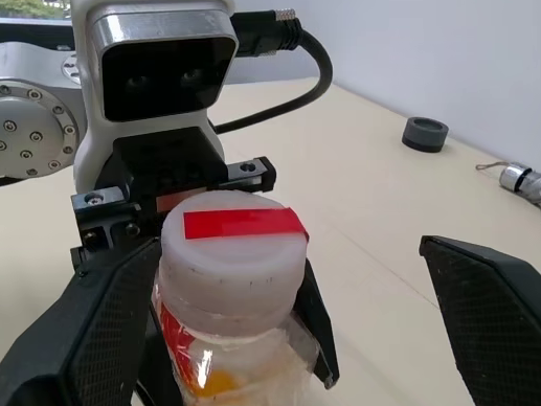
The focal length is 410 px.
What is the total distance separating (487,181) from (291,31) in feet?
1.653

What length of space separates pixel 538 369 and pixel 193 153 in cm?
12.4

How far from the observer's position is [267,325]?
0.382ft

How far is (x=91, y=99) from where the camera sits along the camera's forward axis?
0.133 m

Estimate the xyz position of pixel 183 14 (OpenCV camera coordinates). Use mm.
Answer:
(-25, -54, 117)

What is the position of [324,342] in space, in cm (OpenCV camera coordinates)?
(1.9, 4.9, 14.3)

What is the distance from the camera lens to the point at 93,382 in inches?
2.42

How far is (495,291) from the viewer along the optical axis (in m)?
0.076

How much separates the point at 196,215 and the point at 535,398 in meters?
0.089

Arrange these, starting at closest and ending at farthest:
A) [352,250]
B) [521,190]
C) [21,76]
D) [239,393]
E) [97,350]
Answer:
[97,350], [239,393], [21,76], [352,250], [521,190]

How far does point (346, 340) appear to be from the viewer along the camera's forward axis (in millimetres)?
295

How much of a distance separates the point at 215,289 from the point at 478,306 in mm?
58

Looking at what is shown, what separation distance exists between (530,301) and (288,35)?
12.4 centimetres

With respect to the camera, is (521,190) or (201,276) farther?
(521,190)

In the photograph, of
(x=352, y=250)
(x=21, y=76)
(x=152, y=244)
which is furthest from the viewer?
(x=352, y=250)

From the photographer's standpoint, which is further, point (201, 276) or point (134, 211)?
point (134, 211)

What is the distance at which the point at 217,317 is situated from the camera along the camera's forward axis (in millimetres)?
109

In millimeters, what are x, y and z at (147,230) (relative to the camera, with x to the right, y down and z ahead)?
(-45, 10, 148)

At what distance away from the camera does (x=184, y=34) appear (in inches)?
4.50

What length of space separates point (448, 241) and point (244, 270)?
49mm

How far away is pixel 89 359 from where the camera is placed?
0.061 metres

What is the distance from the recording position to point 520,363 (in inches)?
2.70

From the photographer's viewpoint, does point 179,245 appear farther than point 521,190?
No
